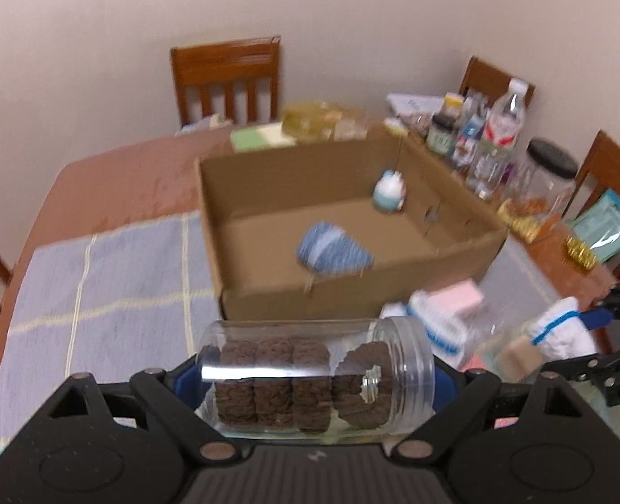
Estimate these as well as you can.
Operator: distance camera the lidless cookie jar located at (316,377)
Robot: ~4.3 in
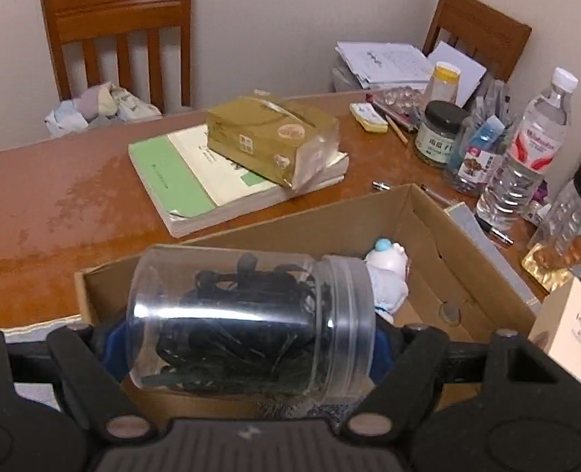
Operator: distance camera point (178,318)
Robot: ~4.6 in
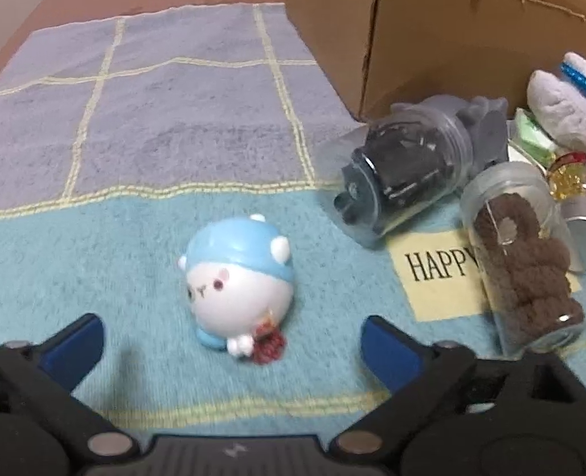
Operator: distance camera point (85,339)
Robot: ~4.7 in
